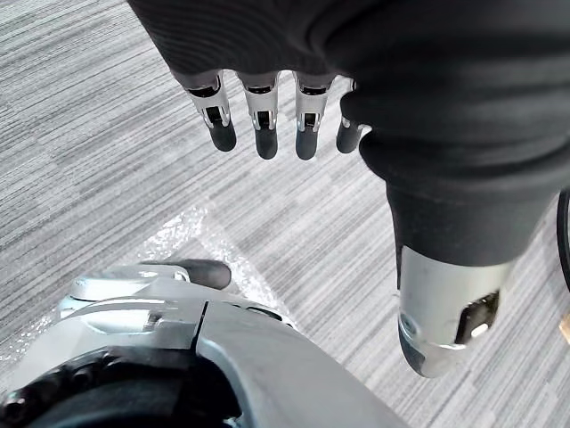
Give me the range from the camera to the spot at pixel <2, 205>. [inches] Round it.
18 inches
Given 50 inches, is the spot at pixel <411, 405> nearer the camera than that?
yes
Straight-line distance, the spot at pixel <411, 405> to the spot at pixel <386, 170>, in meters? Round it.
0.79 meters
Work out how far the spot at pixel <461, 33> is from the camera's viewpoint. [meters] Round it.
0.04 meters
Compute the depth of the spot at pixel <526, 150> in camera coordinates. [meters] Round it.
0.05 meters
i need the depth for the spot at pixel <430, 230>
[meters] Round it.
0.07 meters
